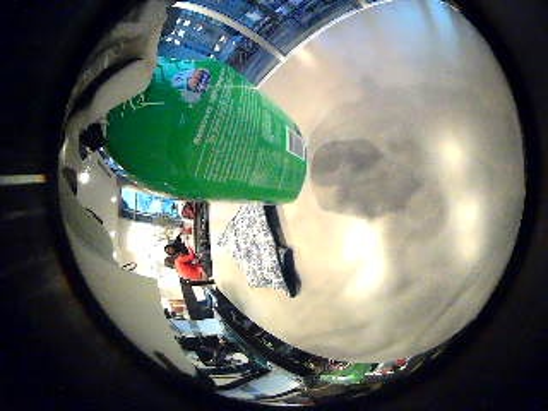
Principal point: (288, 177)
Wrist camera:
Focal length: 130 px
the spot at pixel (336, 223) depth estimate	19 cm.
the spot at pixel (353, 160) depth value	19 cm.
the spot at pixel (327, 238) → the spot at pixel (353, 160) length	13 cm.
spatial distance the spot at pixel (331, 163) to the spot at pixel (336, 223)	10 cm.
camera range to the spot at pixel (396, 108)	15 cm.
3D dist the spot at pixel (259, 208) to the spot at pixel (396, 108)	32 cm.
nearest pick (the spot at pixel (327, 238), the spot at pixel (259, 208))	The spot at pixel (327, 238).
depth of the spot at pixel (331, 163)	22 cm.
